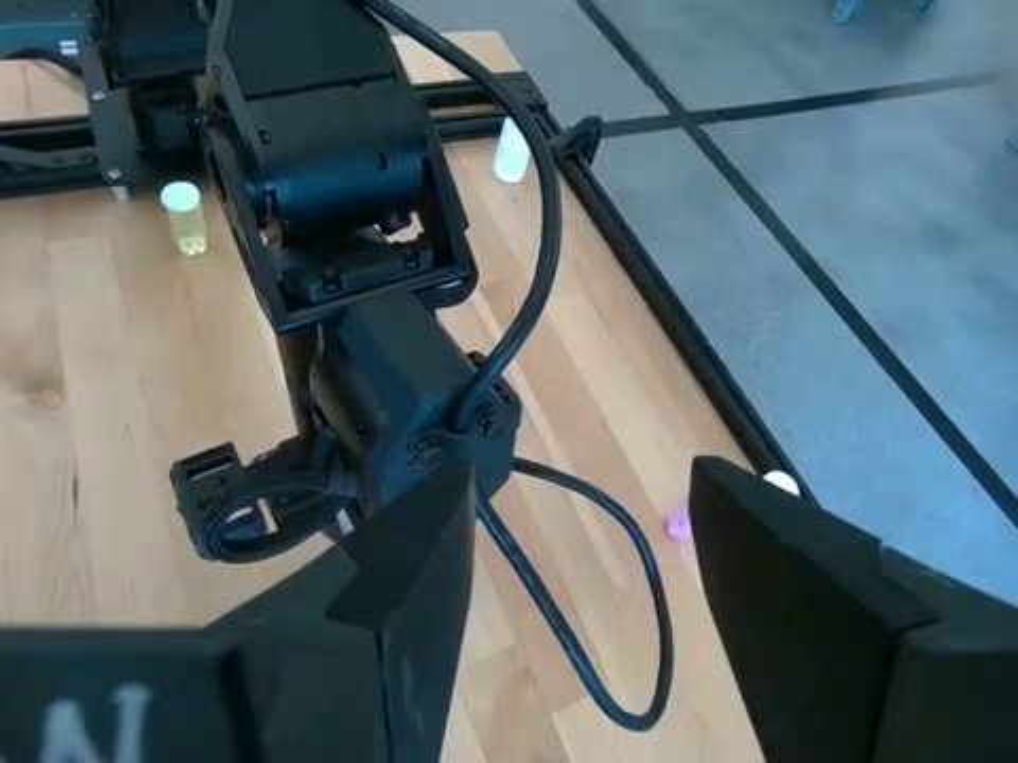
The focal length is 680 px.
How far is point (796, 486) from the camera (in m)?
0.52
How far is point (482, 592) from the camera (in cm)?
46.4
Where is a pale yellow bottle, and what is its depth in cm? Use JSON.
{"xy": [181, 200], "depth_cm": 53.0}
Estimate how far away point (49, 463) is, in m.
0.46
